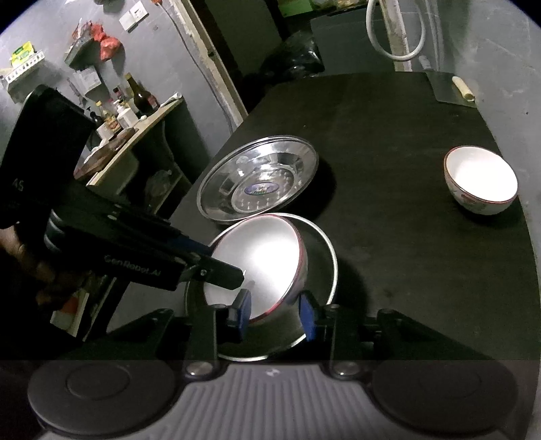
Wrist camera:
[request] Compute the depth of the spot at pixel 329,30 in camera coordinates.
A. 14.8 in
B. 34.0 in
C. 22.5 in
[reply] B.
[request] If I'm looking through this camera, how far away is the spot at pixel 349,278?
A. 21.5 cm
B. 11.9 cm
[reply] A.
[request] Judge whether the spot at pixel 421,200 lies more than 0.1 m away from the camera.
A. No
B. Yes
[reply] B.
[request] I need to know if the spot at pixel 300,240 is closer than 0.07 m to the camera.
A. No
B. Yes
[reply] A.
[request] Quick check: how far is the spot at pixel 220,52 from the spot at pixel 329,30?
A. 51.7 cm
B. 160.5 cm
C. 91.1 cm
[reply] A.
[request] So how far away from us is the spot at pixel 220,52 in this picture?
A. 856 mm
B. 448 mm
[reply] A.
